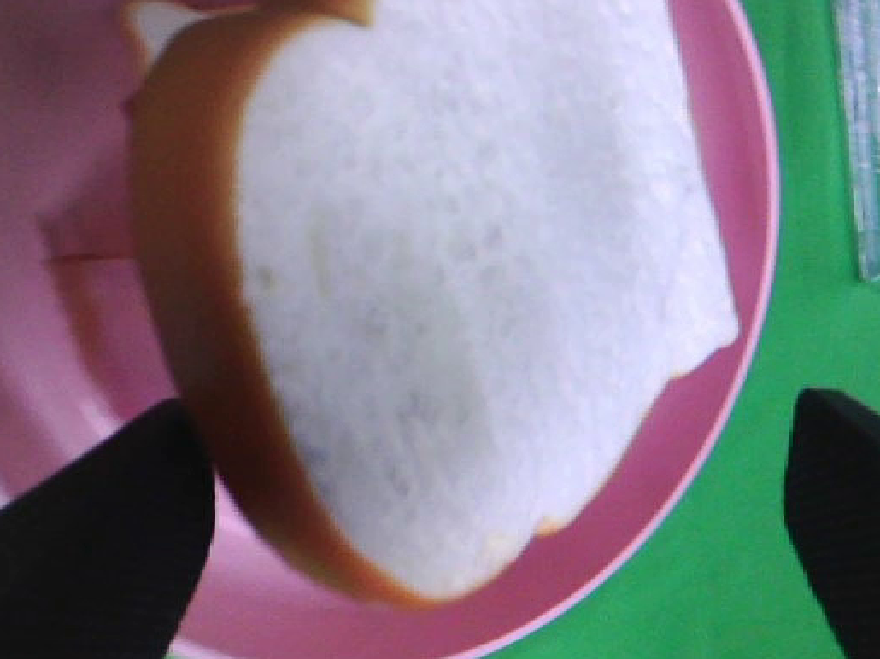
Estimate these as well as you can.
the pink plate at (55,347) left or right of hand: left
required TCP move to reach the green cloth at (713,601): right by 8.1 centimeters, down by 16.5 centimeters and forward by 14.1 centimeters
the pink plate distance from lens: 16.9 centimeters
